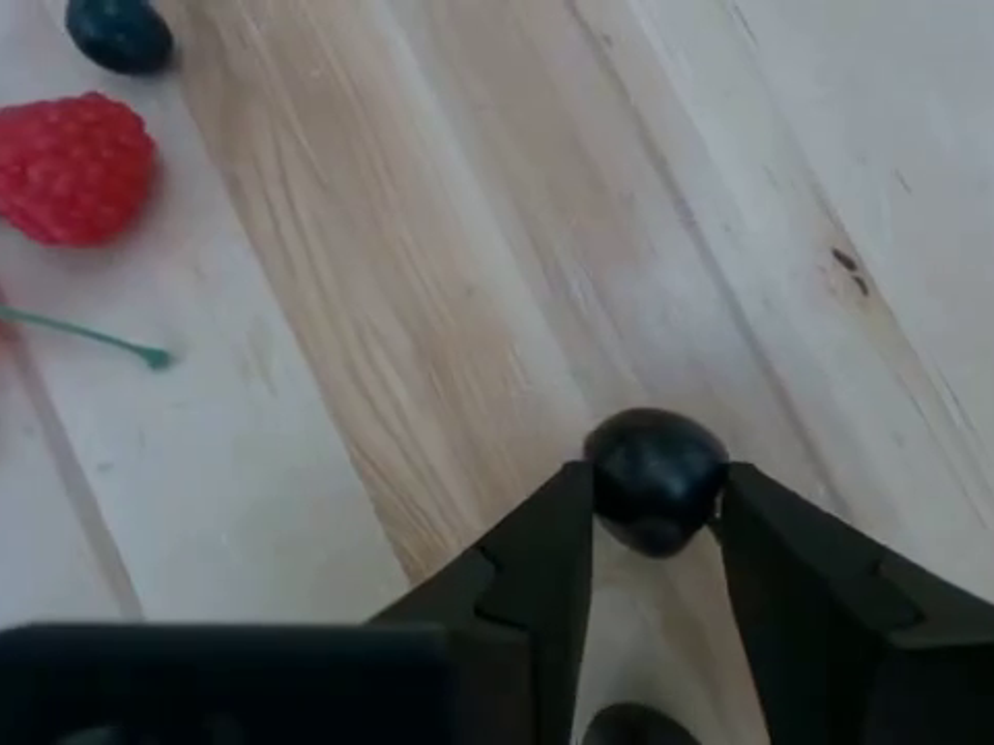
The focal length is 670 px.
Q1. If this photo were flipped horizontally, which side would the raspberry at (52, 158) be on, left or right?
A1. Right

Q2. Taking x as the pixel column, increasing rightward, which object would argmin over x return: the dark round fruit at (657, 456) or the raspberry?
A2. The raspberry

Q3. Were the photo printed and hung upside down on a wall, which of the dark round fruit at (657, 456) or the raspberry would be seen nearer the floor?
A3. The raspberry

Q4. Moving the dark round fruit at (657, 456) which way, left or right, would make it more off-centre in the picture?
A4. Right

